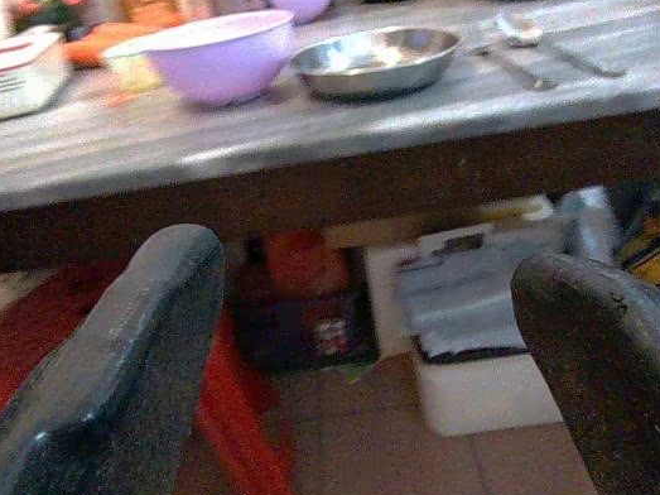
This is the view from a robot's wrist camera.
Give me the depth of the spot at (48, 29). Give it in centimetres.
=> 76.7
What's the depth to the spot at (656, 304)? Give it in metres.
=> 0.073
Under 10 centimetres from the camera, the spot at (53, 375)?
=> Yep.
